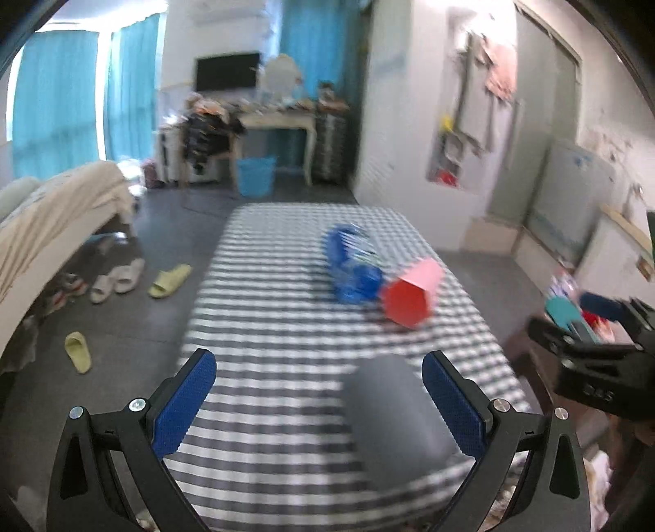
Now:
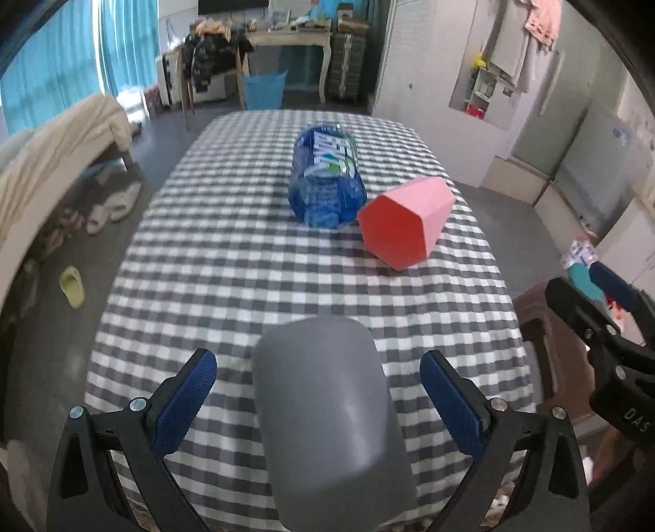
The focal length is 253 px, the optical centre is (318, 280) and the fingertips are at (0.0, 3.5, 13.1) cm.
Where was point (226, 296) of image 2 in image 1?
[295, 357]
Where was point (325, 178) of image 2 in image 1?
[354, 268]
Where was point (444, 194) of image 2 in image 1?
[436, 270]
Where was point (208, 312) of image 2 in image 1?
[283, 368]
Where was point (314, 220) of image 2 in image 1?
[348, 299]
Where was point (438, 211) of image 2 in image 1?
[433, 283]
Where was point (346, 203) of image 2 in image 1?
[369, 285]
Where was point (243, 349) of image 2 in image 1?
[320, 392]
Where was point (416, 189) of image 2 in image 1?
[416, 271]
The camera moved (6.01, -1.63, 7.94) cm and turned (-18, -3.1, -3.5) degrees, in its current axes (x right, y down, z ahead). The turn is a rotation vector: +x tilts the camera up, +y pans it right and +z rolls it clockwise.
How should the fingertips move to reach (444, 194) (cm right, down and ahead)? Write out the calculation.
In image 1: (436, 270)
Lens distortion: too large to triangulate
Depth: about 20.6 cm
Right of the camera: about 11.8 cm
Down from the camera: about -8.1 cm
From the fingertips = (right, down, depth) - fingertips = (11.8, -8.1, 20.6) - (0.0, 3.5, 13.1) = (11.8, -11.6, 7.5) cm
If I closed now, would that point be between the fingertips? no
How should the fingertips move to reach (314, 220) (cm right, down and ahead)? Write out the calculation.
In image 1: (348, 299)
Lens distortion: small
With the camera's turn undone = (348, 299) rotated by (18, 3.1, 3.5) degrees = (364, 220)
Parallax in x = 364 - 314 = 50 px
Pixels from centre = 364 - 318 = 46 px
Depth = (focal length * move right - pixels from centre * move ahead) / parallax = (253 * 6.01 - 46 * 7.94) / 50 = (1520.53 - 365.24) / 50 = 1155.29 / 50 = 23.1 cm
Right of the camera = (x - centre x) * depth / focal length = (314 - 318) * 23.1 / 253 = -0.4 cm
Down from the camera = (y - centre y) * depth / focal length = (220 - 280) * 23.1 / 253 = -5.5 cm
From the fingertips = (right, down, depth) - fingertips = (-0.4, -5.5, 23.1) - (0.0, 3.5, 13.1) = (-0.4, -9.0, 10.0) cm
If I closed now, would that point be between the fingertips? no
